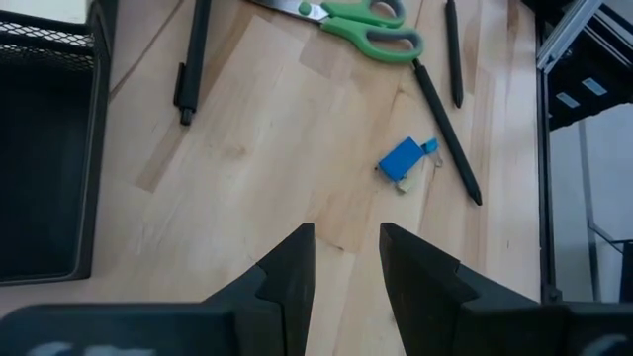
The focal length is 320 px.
If the robot's rightward approach in the camera view was meant to end in line with the black pen at (422,77), which error did it make, stopped short or overshot?
(a) stopped short
(b) overshot
Answer: (a) stopped short
If the wrist turned the camera away from the black pen at (422,77), would it be turning left or right?
(a) right
(b) left
Answer: (b) left
